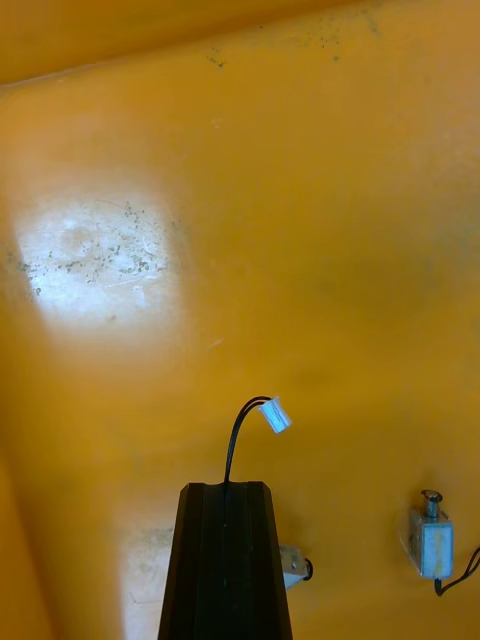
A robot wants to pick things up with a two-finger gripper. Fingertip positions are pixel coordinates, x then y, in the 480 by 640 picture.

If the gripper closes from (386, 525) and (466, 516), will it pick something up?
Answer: Yes

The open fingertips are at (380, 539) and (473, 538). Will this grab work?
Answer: Yes

